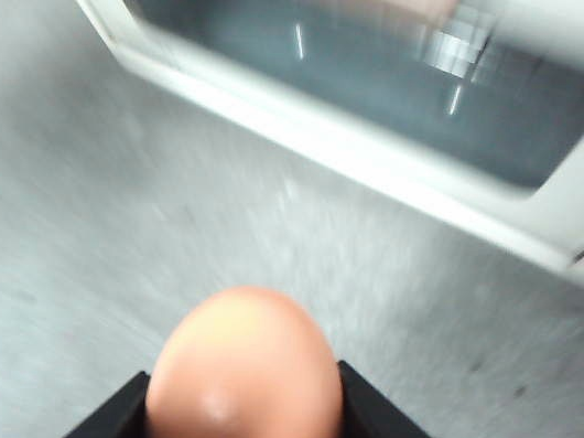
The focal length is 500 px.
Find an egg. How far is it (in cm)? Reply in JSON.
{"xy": [245, 394], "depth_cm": 9.2}
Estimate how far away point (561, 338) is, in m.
0.260
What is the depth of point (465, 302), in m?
0.274
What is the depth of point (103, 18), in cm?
29.8
